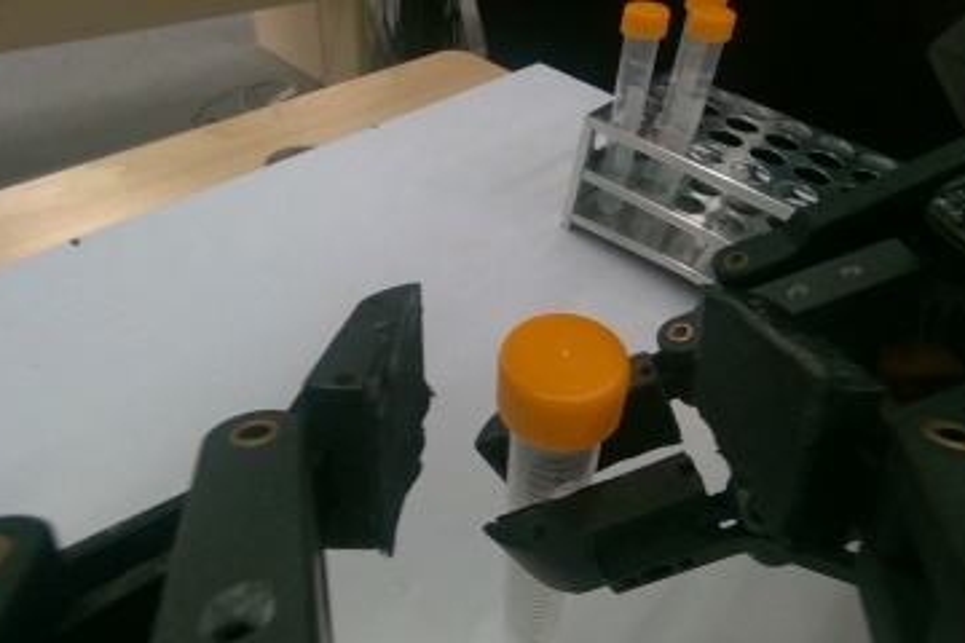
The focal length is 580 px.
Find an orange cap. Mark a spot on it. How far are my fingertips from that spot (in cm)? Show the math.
Where the fingertips would meet: at (553, 354), depth ≈ 11.2 cm
Orange cap: at (561, 365), depth ≈ 9.0 cm
Ahead = object depth - fingertip depth = 9.0 - 11.2 = -2.2 cm
Right of the fingertips ≈ -0.1 cm
Down from the fingertips ≈ 0.0 cm
Straight-line distance = sqrt(ahead^2 + right^2 + down^2) = sqrt((-2.2)^2 + (-0.1)^2 + 0.0^2) = 2.2 cm
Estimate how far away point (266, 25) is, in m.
2.004
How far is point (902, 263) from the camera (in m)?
0.110
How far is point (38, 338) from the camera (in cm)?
25.0
